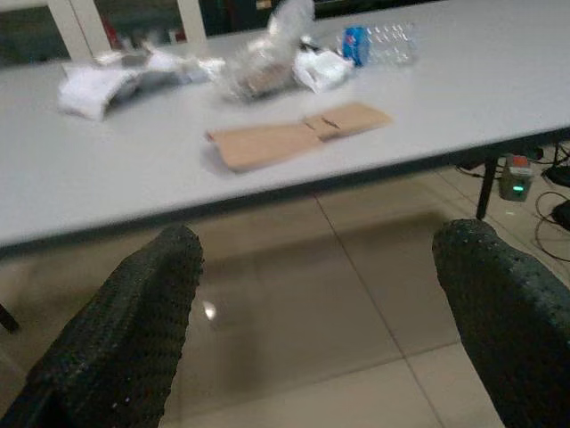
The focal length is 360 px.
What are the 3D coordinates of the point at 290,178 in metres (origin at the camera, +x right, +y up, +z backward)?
(0.004, 0.028, -0.277)

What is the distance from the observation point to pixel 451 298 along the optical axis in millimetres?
92

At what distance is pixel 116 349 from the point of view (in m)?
0.059

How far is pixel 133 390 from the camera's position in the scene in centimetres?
6.3

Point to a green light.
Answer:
[518, 188]

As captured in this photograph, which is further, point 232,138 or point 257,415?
point 257,415

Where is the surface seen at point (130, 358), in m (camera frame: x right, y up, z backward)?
(-0.026, -0.024, -0.062)

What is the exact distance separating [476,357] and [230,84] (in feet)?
1.311

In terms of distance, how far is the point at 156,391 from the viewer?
2.80 inches

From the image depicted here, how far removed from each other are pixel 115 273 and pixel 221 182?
21.1 centimetres

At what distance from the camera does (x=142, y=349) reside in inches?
2.60

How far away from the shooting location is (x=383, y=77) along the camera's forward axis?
452mm

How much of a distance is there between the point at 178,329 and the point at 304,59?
40.3cm

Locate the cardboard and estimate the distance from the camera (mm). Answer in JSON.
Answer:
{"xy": [299, 135], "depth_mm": 329}

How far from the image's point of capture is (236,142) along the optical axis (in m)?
0.320

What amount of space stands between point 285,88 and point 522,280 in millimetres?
408

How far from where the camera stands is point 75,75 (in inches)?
19.08

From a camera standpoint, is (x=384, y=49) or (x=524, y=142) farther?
(x=384, y=49)

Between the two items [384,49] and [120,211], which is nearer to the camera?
[120,211]
